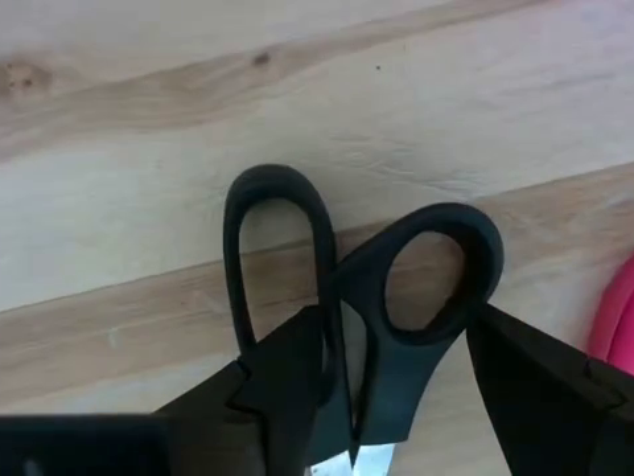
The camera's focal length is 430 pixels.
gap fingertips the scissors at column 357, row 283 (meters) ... 0.017
